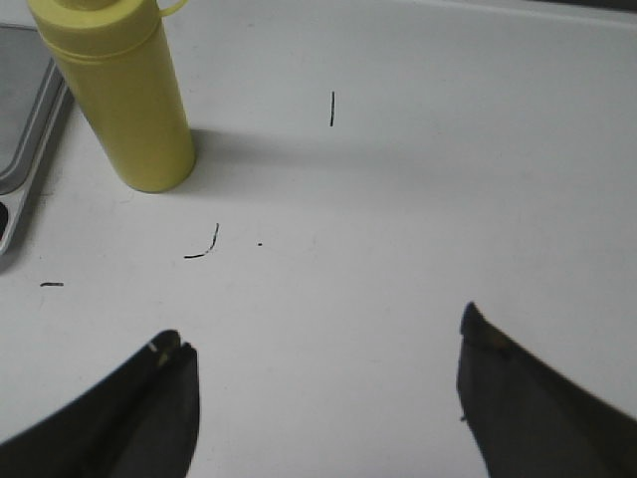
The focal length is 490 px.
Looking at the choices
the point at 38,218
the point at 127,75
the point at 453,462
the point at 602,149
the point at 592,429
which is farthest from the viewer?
the point at 602,149

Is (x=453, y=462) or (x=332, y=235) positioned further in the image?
(x=332, y=235)

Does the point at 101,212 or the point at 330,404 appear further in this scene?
the point at 101,212

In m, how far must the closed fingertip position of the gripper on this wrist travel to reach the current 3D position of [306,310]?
0.243

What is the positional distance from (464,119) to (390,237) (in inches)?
5.58

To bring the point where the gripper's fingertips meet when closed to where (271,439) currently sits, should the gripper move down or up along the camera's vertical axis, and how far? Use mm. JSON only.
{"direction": "down", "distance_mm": 105}

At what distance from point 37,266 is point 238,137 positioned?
0.592ft

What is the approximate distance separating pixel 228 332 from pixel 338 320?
0.260 feet

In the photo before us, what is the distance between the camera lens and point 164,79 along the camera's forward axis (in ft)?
0.974

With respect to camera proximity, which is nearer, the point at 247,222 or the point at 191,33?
the point at 247,222

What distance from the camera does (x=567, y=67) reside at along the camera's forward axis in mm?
484

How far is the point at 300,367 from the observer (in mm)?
339

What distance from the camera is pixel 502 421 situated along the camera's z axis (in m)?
0.092

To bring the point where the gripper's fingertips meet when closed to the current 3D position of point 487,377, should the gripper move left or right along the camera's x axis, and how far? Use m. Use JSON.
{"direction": "right", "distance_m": 0.031}

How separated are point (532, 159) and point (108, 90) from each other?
344 mm

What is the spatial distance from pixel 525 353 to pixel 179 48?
0.435 m

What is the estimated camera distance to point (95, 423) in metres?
0.075

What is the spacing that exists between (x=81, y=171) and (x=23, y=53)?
10.2cm

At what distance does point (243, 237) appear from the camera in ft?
1.240

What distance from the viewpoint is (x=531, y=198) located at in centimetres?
41.5

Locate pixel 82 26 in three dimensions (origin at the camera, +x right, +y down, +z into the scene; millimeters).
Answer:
(-113, -98, 240)

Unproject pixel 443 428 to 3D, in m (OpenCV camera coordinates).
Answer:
(0.086, 0.135, 0.331)

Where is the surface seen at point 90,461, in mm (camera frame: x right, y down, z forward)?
(-31, 32, 68)

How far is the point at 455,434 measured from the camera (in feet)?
1.082

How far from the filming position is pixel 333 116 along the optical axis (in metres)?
0.435

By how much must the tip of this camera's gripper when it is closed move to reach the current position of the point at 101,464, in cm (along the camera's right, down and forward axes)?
(-3.4, 0.2, -4.6)

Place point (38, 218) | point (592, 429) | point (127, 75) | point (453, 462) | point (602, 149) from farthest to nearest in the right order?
1. point (602, 149)
2. point (38, 218)
3. point (453, 462)
4. point (127, 75)
5. point (592, 429)
